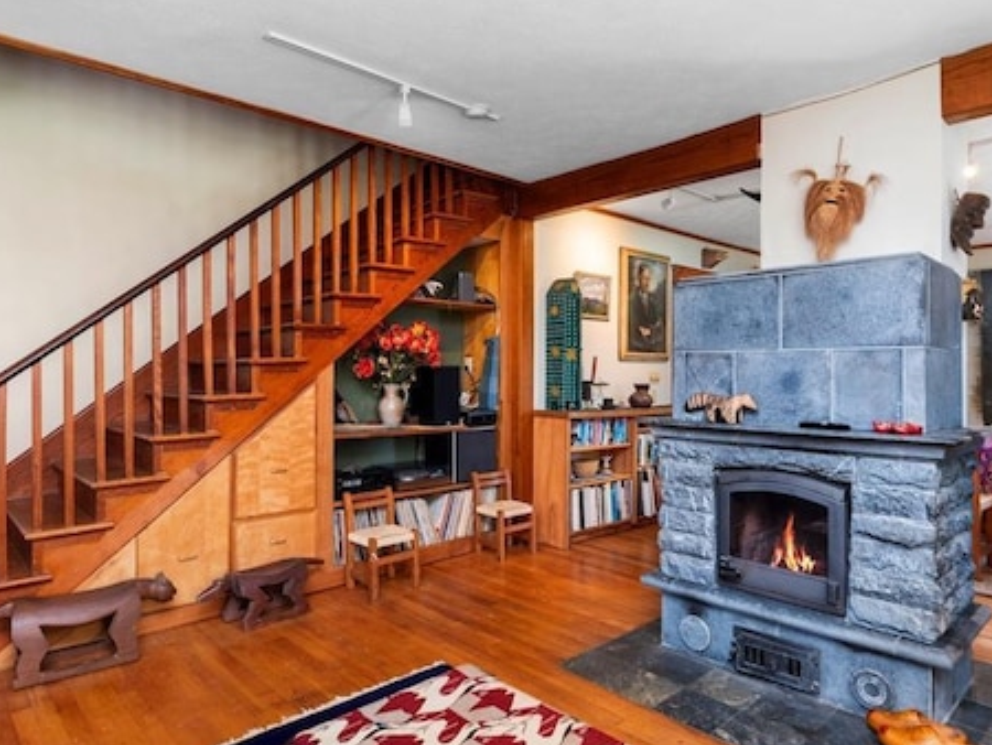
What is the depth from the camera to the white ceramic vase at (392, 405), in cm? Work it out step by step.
Opposite edges: (395, 383), (389, 426)
True size across the line of sight ≈ 28.2 cm
Size in the image = √((395 − 389)² + (426 − 383)²) = 43 px
Focal length ≈ 640 px
Depth = focal length × true size / size in the image = 640 × 28.2 / 43 = 419.7 cm
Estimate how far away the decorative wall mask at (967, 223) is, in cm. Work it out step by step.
Opposite edges: (977, 192), (956, 250)
True size across the line of sight ≈ 26.1 cm
Size in the image = √((977 − 956)² + (250 − 192)²) = 62 px
Depth = focal length × true size / size in the image = 640 × 26.1 / 62 = 269.4 cm
